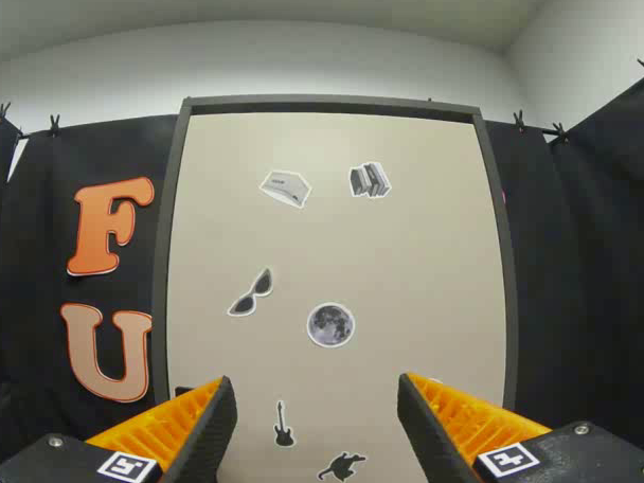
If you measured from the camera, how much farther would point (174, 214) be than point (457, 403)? approximately 222 mm
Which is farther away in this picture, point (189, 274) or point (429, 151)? point (429, 151)
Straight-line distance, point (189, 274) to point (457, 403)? approximately 273 mm
